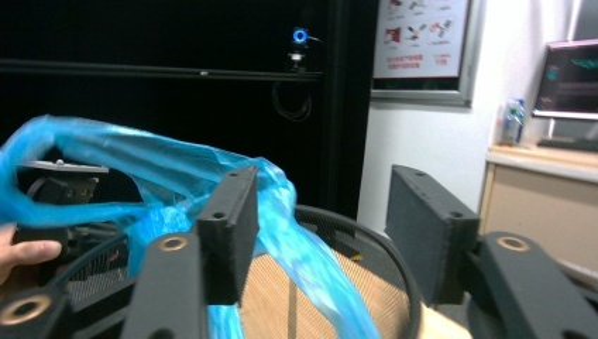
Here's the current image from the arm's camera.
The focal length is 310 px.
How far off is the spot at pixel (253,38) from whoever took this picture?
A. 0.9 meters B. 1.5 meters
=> B. 1.5 meters
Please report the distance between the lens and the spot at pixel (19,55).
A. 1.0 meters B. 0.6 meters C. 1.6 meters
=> A. 1.0 meters
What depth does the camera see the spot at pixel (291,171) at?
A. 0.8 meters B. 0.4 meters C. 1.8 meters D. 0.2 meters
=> C. 1.8 meters
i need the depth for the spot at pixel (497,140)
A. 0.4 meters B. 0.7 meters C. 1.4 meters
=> C. 1.4 meters
